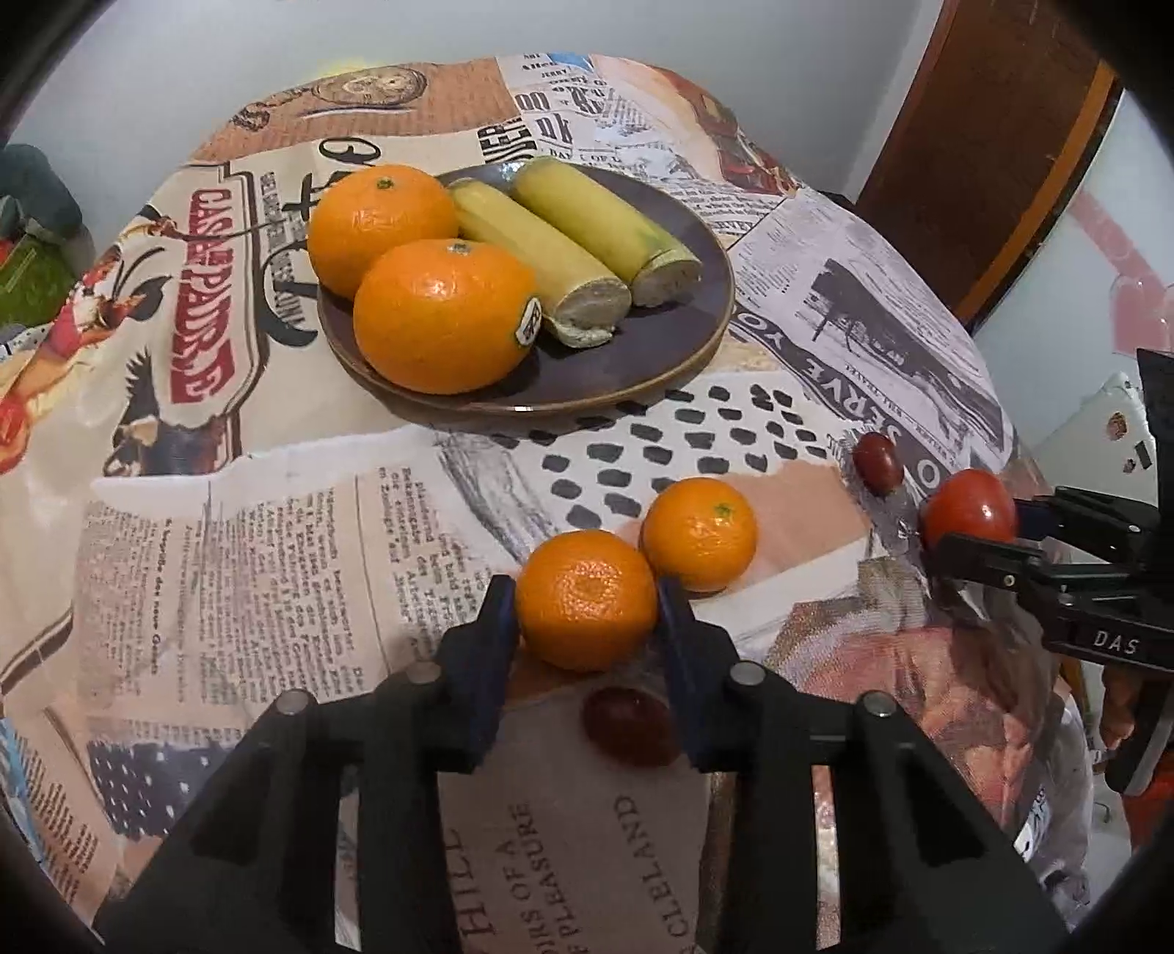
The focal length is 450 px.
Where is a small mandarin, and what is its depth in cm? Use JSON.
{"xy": [585, 599], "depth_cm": 10.4}
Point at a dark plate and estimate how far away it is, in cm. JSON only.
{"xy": [661, 346], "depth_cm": 17.1}
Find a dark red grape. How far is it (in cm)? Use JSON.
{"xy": [629, 727], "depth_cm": 9.8}
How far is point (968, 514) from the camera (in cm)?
13.6
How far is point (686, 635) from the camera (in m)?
0.091
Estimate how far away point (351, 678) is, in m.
0.106
